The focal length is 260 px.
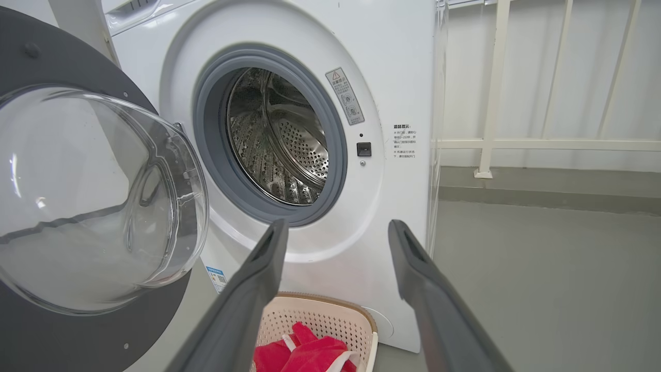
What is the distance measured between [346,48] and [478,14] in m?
0.89

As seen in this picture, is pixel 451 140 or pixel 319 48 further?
pixel 451 140

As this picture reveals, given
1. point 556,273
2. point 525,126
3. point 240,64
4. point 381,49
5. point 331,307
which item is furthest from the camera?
point 525,126

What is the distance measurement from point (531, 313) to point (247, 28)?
0.81 meters

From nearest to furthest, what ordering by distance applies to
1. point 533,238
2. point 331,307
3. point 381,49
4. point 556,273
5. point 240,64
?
point 381,49, point 240,64, point 331,307, point 556,273, point 533,238

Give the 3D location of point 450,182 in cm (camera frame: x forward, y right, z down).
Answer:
(107.1, 51.5, -0.7)

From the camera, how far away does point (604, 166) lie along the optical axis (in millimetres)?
969

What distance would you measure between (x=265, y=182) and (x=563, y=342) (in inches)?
28.91

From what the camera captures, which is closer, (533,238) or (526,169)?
(533,238)

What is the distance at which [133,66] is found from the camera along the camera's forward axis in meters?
0.48

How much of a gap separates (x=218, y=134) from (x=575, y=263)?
3.204 feet

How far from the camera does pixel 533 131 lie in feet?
3.27

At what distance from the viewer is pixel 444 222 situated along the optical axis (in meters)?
0.93

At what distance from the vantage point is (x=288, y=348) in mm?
505

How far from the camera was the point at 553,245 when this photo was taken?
0.74 metres

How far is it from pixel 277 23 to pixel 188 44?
183mm

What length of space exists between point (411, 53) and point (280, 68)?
0.623 feet

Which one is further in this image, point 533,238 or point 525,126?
point 525,126

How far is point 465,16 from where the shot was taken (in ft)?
2.98

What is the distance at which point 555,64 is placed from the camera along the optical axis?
871mm

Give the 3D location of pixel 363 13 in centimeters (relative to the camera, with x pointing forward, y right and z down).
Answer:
(29.5, 4.2, -20.1)

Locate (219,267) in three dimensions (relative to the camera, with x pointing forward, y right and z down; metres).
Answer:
(0.663, -0.288, 0.222)

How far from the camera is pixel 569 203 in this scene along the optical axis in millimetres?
897
